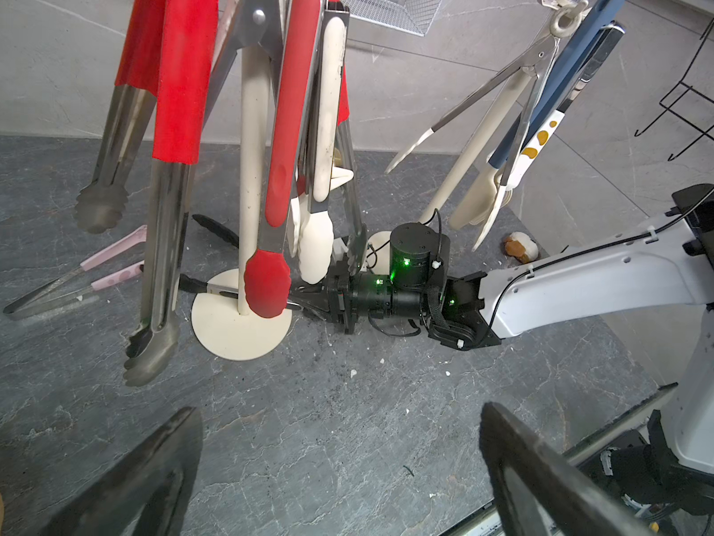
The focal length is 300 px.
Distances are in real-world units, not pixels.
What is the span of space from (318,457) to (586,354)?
0.564 metres

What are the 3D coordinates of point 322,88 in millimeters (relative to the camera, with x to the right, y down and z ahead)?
(-22, -106, 184)

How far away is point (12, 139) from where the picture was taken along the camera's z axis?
18.51 inches

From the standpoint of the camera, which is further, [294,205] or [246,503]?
[246,503]

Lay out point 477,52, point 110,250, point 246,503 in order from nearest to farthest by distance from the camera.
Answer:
1. point 246,503
2. point 110,250
3. point 477,52

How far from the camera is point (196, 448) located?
9.4cm

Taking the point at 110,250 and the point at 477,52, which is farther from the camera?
the point at 477,52

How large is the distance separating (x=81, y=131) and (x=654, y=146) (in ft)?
3.755

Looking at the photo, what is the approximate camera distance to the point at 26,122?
495 mm

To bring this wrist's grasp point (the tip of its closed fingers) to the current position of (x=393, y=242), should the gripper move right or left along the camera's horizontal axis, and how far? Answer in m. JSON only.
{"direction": "right", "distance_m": 0.049}

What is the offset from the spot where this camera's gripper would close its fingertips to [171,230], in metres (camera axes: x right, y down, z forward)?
(-0.108, -0.068, 0.078)

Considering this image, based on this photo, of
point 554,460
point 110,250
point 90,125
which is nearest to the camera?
point 554,460

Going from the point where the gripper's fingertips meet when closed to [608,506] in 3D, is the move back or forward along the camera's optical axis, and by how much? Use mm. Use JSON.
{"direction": "back", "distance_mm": 35}

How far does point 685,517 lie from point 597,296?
45.2 cm

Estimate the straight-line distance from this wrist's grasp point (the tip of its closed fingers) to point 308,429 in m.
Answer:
0.323

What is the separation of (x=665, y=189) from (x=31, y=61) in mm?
1175

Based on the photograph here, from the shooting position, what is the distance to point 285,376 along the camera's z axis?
40.7cm

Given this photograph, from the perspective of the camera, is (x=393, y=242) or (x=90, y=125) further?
(x=90, y=125)

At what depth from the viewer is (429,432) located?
43.2 cm

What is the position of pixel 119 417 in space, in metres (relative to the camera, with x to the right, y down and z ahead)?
(-0.264, 0.155, 0.323)

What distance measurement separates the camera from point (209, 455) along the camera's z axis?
1.093ft

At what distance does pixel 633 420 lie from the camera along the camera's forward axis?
561 mm

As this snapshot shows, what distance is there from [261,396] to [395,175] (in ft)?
1.940

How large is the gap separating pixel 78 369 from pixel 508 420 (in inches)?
17.53

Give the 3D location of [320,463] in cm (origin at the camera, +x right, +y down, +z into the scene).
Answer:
(-4.5, 21.8, 36.6)

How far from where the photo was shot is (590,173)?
0.744 meters

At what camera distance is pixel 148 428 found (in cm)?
32.7
